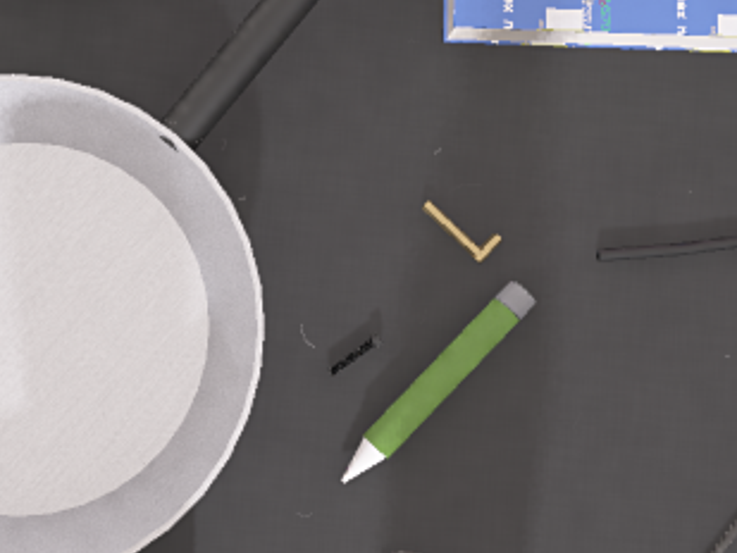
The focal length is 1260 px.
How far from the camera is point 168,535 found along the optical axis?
2.067 feet

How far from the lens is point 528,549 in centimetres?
64.8

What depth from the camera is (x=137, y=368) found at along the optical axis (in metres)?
0.627

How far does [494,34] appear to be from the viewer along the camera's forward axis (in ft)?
2.100

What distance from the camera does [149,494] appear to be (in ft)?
1.996

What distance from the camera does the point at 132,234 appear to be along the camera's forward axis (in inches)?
24.76

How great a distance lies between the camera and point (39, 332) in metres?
0.623
